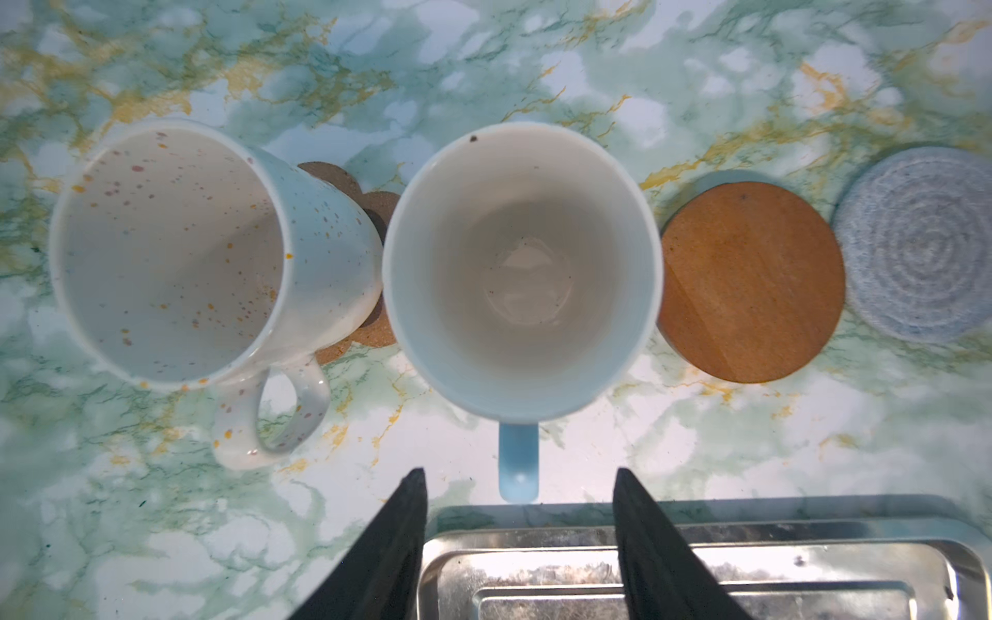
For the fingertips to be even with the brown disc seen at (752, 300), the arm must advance 4.5in.
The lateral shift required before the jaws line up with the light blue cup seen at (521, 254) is 0.2in right.
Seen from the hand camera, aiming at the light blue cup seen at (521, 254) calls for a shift up.
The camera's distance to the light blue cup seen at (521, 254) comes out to 8.1in.
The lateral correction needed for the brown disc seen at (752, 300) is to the right.
